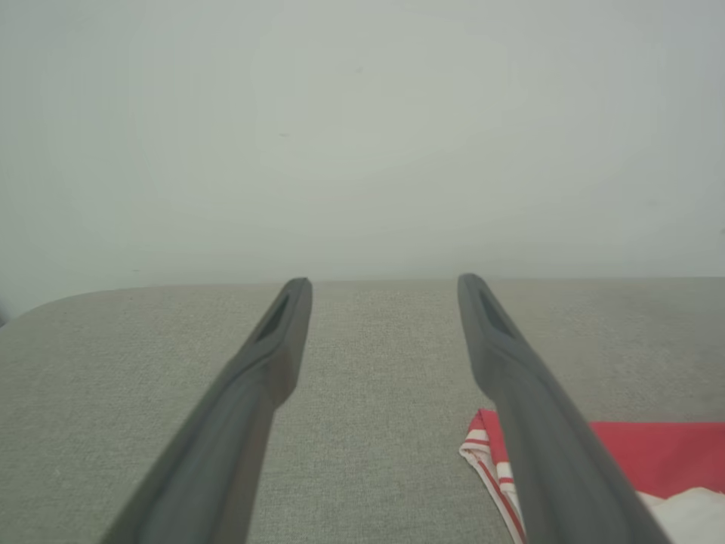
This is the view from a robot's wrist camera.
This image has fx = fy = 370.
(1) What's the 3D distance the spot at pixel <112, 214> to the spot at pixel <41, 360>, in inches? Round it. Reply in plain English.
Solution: Around 13 in, point to point.
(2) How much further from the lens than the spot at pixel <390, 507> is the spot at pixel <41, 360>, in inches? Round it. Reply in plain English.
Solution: My estimate is 6 in.
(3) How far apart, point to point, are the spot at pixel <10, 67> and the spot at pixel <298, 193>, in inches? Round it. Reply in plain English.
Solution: Close to 17 in.
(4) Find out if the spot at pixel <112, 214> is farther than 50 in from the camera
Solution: no
